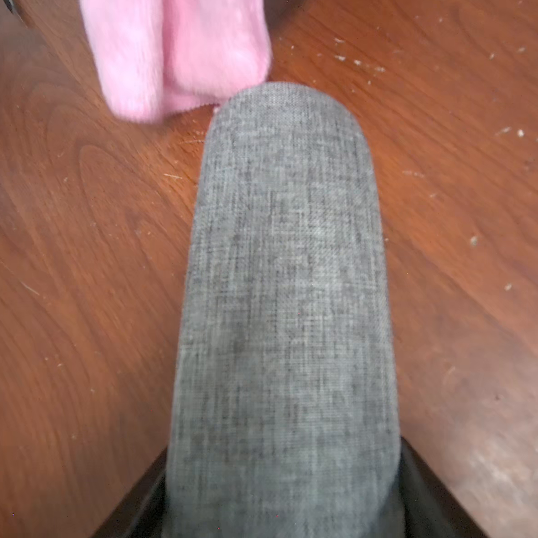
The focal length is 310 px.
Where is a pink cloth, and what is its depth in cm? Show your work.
Pixel: (180, 49)
Edges: (94, 57), (271, 57)
Apparent size = 271 − 94 = 177 px
Real size ≈ 6.3 cm
Distance = focal length × real size ÷ apparent size = 310 × 6.3 ÷ 177 = 11.0 cm
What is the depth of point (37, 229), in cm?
16.0
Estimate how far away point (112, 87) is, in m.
0.114
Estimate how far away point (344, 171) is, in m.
0.097
